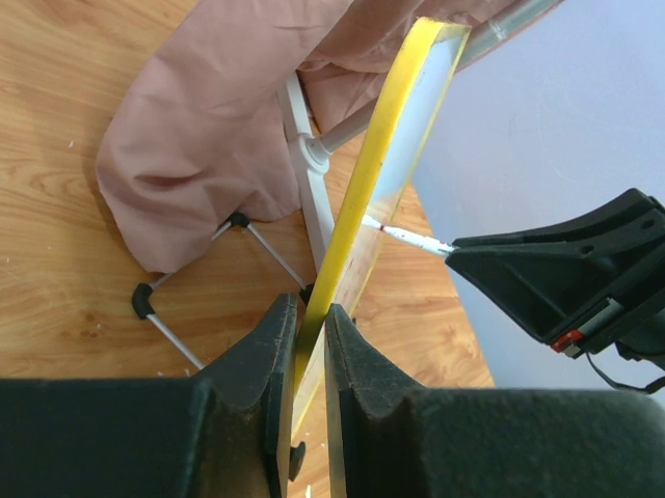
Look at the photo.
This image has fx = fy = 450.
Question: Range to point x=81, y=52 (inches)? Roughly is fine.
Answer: around 14 in

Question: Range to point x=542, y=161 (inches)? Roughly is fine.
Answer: around 33 in

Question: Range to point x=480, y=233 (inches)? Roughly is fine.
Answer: around 35 in

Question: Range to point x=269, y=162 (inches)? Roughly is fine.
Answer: around 18 in

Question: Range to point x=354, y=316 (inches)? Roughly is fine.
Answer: around 20 in

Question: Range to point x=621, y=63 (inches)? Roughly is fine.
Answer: around 30 in

